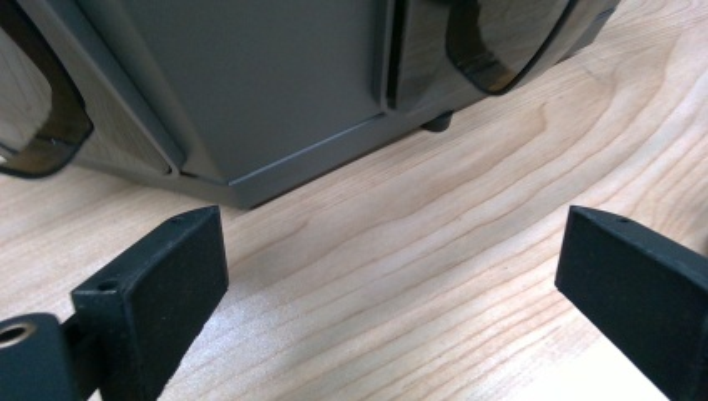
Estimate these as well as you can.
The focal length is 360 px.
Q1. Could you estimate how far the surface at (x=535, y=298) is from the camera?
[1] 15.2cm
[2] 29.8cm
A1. 1

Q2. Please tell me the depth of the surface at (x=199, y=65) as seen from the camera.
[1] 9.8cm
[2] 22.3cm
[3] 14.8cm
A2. 1

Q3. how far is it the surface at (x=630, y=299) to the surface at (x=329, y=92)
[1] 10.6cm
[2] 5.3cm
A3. 1

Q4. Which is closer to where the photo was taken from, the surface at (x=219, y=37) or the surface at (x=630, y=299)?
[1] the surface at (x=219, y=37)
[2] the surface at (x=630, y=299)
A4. 2

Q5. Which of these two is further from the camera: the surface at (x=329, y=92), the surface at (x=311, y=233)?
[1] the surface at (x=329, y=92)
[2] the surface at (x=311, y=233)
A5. 2

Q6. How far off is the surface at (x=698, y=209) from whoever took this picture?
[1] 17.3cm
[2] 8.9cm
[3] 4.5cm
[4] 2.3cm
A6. 1

